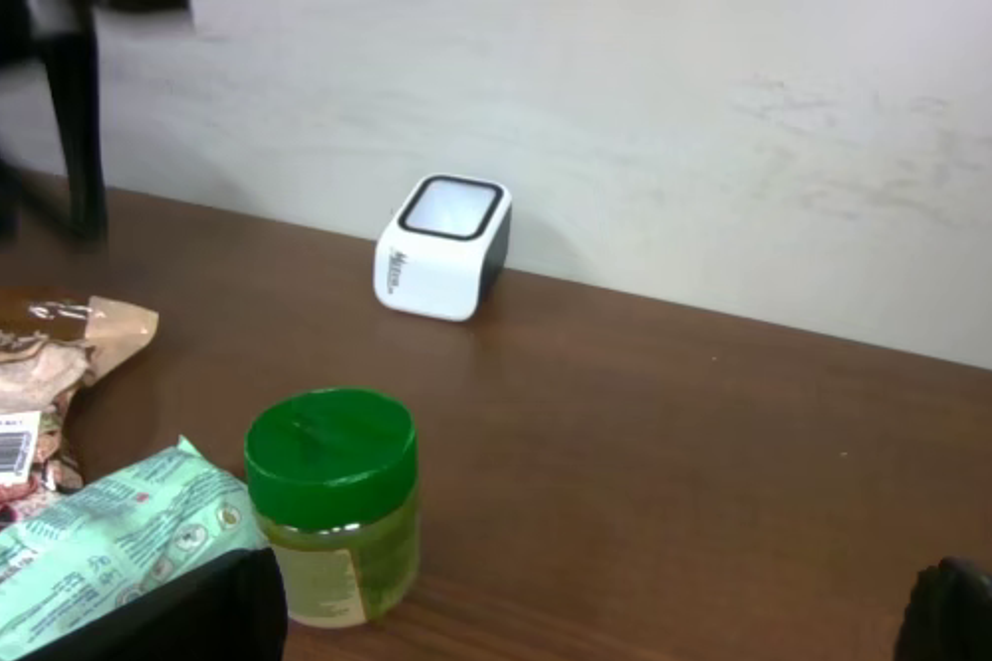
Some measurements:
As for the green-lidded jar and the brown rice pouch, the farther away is the brown rice pouch.
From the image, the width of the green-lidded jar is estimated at 6.0 cm.
